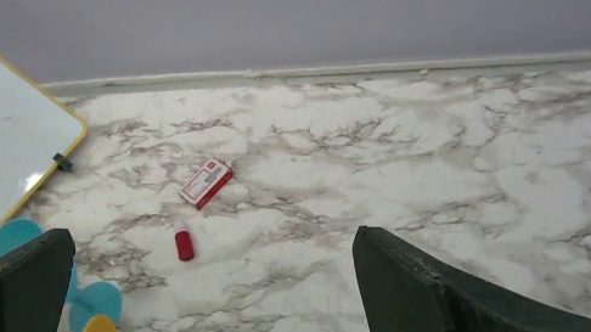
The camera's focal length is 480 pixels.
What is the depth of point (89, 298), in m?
0.605
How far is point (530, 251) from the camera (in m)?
0.489
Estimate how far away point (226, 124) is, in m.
0.708
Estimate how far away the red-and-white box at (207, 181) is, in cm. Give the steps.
Real size ≈ 7.0 cm
Opposite edges: (188, 201), (225, 164)
Size in pixels = √((225 − 188)² + (201 − 164)²) = 52 px
Distance from the camera = focal length × real size ÷ size in pixels = 480 × 7.0 ÷ 52 = 64.6 cm
